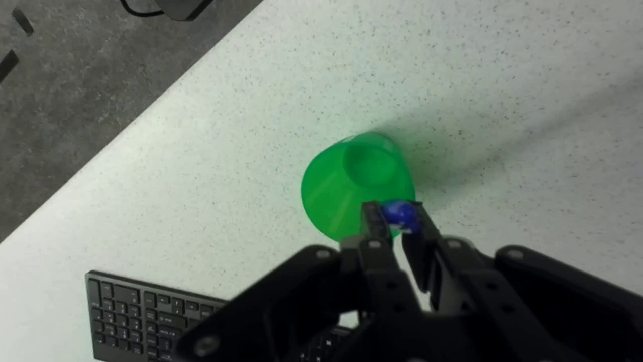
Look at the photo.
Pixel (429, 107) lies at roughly 29 cm from the camera.
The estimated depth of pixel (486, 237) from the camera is 32 cm.
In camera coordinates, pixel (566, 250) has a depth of 31 cm.
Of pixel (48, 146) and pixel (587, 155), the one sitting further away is pixel (48, 146).
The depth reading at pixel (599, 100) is 26 cm.
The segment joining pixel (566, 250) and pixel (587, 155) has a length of 8 cm.
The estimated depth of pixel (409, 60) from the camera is 28 cm.
